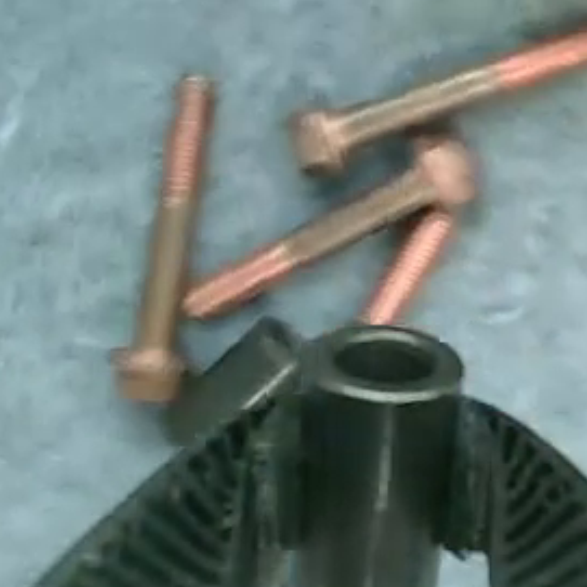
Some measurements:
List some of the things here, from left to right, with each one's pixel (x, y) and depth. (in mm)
1. copper bolt: [150, 369], 222 mm
2. copper bolt: [429, 239], 217 mm
3. copper bolt: [442, 170], 207 mm

